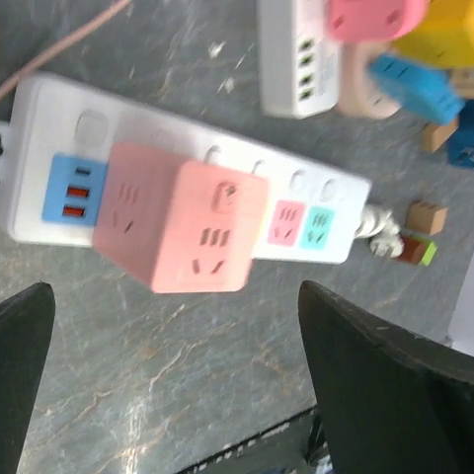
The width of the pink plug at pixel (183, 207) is 0.079 metres.
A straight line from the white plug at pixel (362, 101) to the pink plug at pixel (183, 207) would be 0.227 metres long.
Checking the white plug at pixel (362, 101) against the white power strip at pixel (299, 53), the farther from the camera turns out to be the white plug.
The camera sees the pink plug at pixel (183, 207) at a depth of 0.180 metres.
